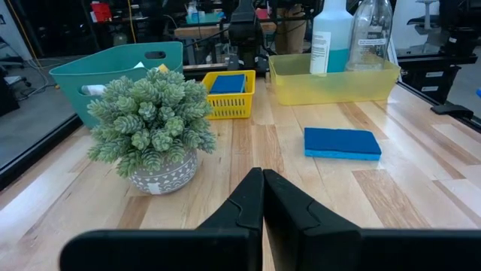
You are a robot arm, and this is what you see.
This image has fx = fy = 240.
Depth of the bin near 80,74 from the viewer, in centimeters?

roughly 40.0 cm

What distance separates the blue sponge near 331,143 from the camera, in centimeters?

roughly 36.3 cm

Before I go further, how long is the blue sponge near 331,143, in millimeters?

roughly 103 mm

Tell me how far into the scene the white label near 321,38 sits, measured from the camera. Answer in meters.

roughly 0.541 m

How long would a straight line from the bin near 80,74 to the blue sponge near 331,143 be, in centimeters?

roughly 41.9 cm

